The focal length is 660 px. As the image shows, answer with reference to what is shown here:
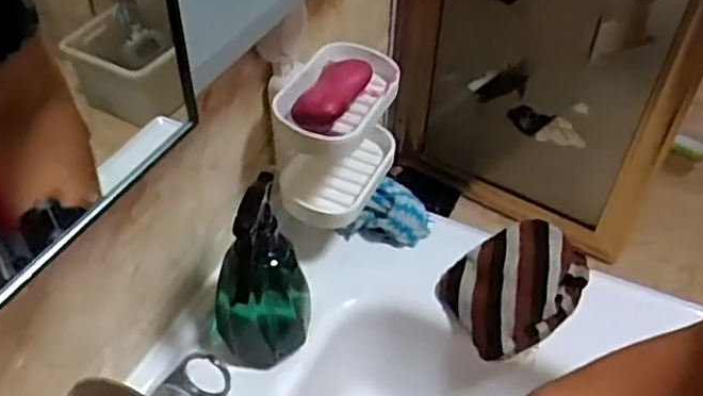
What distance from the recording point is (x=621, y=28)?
1247 millimetres

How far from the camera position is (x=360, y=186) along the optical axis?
2.116ft

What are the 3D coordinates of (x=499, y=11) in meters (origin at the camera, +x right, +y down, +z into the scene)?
(0.331, -0.422, 1.501)

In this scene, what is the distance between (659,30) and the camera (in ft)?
3.71

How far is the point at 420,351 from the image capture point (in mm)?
647

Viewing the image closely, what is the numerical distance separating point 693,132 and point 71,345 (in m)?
1.31

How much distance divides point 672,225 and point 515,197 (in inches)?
12.83

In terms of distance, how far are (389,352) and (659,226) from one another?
3.388 ft

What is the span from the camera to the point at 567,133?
1.36 m

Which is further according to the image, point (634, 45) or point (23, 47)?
point (634, 45)

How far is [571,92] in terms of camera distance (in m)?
1.27

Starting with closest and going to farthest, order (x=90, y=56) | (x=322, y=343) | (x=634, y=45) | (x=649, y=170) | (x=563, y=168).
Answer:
(x=322, y=343)
(x=634, y=45)
(x=649, y=170)
(x=563, y=168)
(x=90, y=56)

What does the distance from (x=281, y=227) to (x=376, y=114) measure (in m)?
0.17

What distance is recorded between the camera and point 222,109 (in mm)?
546

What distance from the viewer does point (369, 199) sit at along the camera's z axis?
0.67m

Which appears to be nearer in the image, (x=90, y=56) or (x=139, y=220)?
(x=139, y=220)

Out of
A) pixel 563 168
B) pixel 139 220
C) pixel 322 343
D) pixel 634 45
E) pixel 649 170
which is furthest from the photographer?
pixel 563 168

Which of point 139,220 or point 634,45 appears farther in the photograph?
point 634,45

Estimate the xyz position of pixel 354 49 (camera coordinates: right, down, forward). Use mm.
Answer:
(2, -138, 609)

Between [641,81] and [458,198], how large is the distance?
476 millimetres

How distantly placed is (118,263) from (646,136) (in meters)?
1.07

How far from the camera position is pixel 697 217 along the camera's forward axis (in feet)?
4.75

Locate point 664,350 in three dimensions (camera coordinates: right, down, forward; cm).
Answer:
(17.7, 8.6, 39.3)
